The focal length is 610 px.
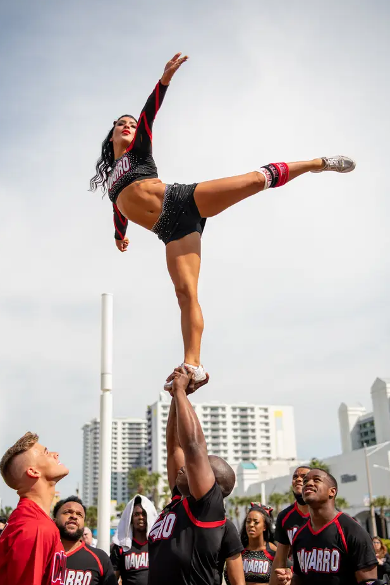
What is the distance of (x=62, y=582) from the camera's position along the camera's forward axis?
13.2 feet

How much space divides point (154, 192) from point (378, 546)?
8.89 metres

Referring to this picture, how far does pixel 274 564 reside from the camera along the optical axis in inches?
258

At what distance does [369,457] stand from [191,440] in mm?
53690

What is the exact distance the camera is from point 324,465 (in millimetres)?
59529

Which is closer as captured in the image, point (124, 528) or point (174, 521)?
point (174, 521)

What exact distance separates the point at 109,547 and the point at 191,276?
21.0 feet

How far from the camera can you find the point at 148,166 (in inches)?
200

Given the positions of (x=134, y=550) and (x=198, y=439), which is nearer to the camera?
(x=198, y=439)

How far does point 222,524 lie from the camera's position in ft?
12.8

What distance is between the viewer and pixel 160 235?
5.07 metres

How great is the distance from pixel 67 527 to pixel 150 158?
374 cm

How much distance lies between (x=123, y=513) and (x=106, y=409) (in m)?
2.33

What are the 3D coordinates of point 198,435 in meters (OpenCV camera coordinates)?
(0.02, 0.91, 3.87)

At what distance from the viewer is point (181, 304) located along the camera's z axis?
480cm

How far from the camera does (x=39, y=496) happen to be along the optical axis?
419cm

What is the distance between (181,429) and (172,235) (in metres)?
1.73

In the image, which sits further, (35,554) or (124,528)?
(124,528)

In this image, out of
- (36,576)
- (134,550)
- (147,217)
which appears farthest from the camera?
(134,550)

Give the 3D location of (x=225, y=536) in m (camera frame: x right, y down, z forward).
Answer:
(0.23, 1.83, 4.54)

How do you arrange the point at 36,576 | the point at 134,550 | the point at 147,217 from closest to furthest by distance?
the point at 36,576 → the point at 147,217 → the point at 134,550

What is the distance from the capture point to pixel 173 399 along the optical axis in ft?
14.1

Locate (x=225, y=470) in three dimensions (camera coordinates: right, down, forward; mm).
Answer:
(218, 1254, 4285)
